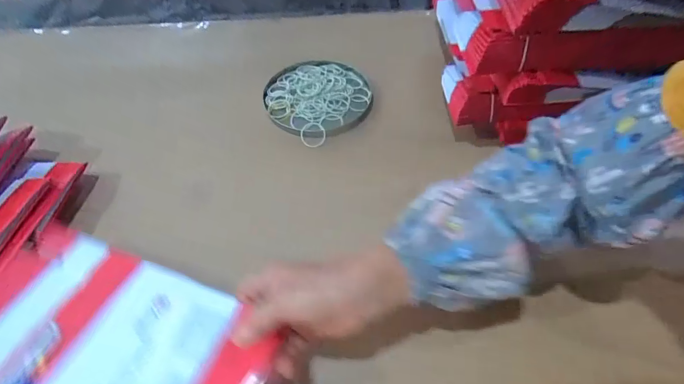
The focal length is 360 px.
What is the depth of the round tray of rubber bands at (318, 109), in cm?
57.1
